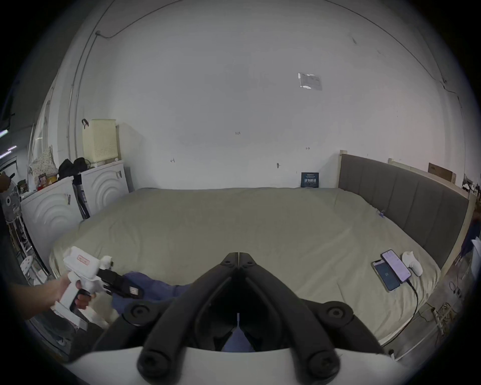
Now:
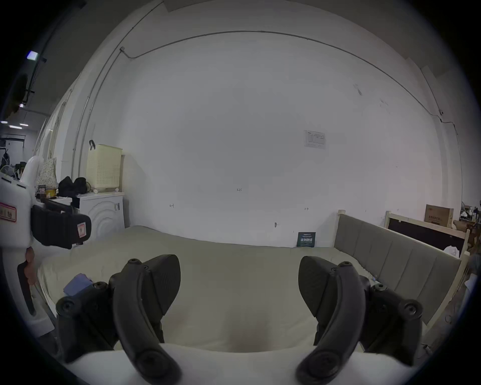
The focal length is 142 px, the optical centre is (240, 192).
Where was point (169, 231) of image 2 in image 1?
[173, 186]
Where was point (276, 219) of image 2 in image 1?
[277, 160]
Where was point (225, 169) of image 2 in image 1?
[221, 115]
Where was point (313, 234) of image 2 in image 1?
[317, 174]
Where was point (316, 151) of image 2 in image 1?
[312, 92]
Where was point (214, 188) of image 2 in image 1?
[213, 135]
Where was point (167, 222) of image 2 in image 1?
[170, 178]
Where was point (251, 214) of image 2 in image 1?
[252, 156]
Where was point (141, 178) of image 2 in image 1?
[138, 141]
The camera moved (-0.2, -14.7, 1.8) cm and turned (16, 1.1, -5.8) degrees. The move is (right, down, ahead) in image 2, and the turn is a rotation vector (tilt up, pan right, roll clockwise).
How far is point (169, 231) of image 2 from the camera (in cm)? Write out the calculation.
In image 1: (173, 186)
Lens distortion: too large to triangulate
Depth by eye ≈ 127.4 cm
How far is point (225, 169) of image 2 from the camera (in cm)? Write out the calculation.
In image 1: (221, 115)
Lens distortion: too large to triangulate
Depth by eye ≈ 121.8 cm
